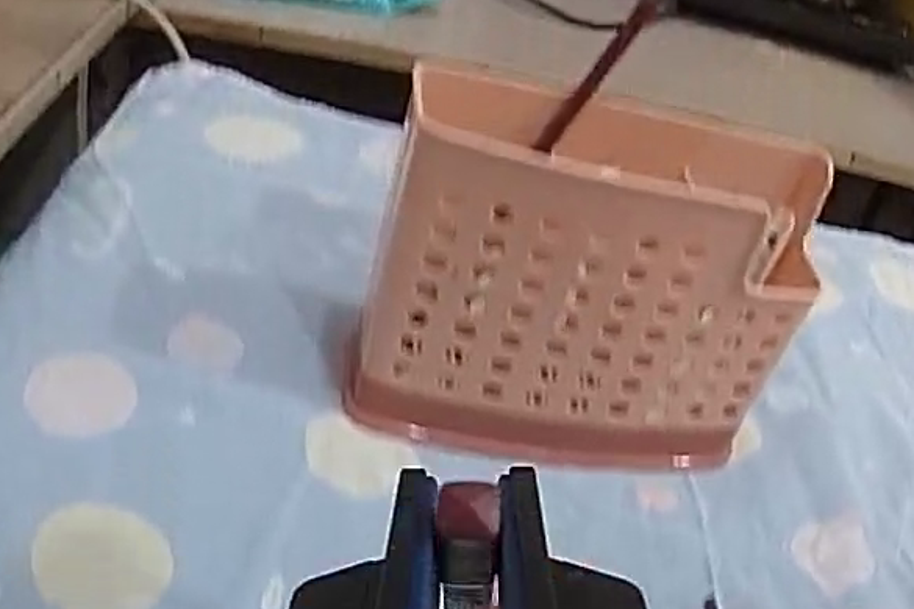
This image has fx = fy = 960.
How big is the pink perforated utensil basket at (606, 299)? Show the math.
True size ~ 16.1 cm
Opposite edges: (555, 461), (633, 105)
Size in the image = sqrt((633 - 555)**2 + (461 - 105)**2) = 364 px
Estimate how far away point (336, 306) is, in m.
0.47
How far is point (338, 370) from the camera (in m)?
0.43
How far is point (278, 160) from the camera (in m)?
0.57
